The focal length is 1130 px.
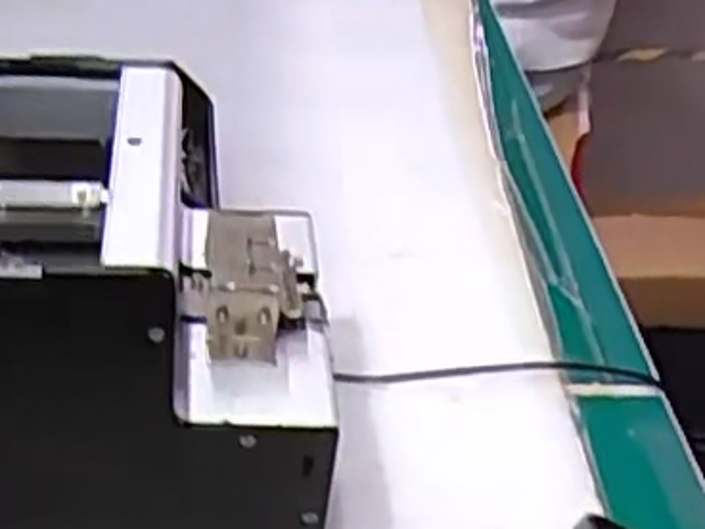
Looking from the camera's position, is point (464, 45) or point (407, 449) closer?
point (407, 449)

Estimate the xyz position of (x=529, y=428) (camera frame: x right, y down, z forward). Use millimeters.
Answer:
(75, 70, 495)

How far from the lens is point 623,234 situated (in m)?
1.249

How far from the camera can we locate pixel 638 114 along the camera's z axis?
7.609 feet

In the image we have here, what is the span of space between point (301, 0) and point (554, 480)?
45.0 cm

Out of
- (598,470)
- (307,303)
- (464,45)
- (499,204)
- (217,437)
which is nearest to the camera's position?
(217,437)

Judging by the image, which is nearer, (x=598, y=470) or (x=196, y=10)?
(x=598, y=470)

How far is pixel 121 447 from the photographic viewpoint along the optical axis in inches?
14.84

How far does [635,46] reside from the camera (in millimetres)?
2352

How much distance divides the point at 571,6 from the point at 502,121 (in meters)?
0.557

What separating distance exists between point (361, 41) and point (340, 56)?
19 mm

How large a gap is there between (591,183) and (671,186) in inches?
6.94

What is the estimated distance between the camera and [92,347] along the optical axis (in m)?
0.345

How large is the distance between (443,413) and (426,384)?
0.016 metres

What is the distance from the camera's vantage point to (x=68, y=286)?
32.8cm

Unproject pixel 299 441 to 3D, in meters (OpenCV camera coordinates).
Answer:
(-0.018, 0.059, 0.379)

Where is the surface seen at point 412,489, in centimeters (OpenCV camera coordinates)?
(2.4, 9.0, 45.6)

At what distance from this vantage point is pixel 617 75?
7.635 feet

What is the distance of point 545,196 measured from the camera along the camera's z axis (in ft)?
2.075

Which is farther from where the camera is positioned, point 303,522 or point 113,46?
point 113,46

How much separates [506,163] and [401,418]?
212 millimetres

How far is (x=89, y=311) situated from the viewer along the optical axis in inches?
13.19

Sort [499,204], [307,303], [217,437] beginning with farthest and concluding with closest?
[499,204]
[307,303]
[217,437]
